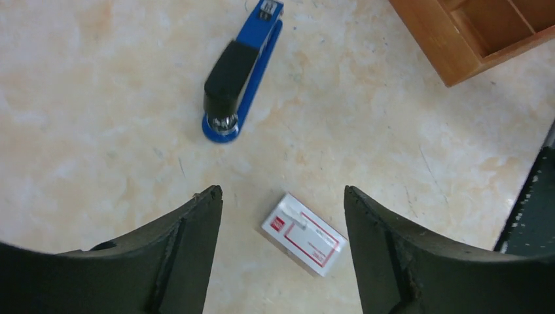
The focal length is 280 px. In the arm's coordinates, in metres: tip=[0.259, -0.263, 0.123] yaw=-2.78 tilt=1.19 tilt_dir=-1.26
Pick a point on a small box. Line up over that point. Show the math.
Small box: at (294, 225)
Going straight down, the gripper lands at: (267, 215)
Gap right in the image ≈ 0.024 m
Gap up in the image ≈ -0.008 m
Image right, in the arm's axes = (cos(yaw), sin(yaw)) = (cos(-2.78), sin(-2.78)) = (-0.935, -0.354)
Image up, in the arm's axes = (-sin(yaw), cos(yaw)) = (0.354, -0.935)
Move = gap right × image right + gap up × image up = 0.024 × (-0.935, -0.354) + (-0.008) × (0.354, -0.935) = (-0.025, -0.001) m
New position = tip + move = (0.259, -0.263) + (-0.025, -0.001) = (0.234, -0.264) m
Distance to move = √((-0.025)² + (-0.001)²) = 0.025 m
Already lined up (within 0.02 m)? 0.025 ≥ 0.02, so no
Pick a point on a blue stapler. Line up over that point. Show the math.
Blue stapler: at (233, 78)
Going straight down, the gripper lands at: (267, 215)
Gap right in the image ≈ -0.032 m
Gap up in the image ≈ 0.094 m
Image right, in the arm's axes = (cos(yaw), sin(yaw)) = (cos(-2.78), sin(-2.78)) = (-0.935, -0.354)
Image up, in the arm's axes = (-sin(yaw), cos(yaw)) = (0.354, -0.935)
Move = gap right × image right + gap up × image up = -0.032 × (-0.935, -0.354) + 0.094 × (0.354, -0.935) = (0.063, -0.077) m
New position = tip + move = (0.259, -0.263) + (0.063, -0.077) = (0.322, -0.340) m
Distance to move = √(0.063² + (-0.077)²) = 0.099 m
Already lined up (within 0.02 m)? 0.099 ≥ 0.02, so no
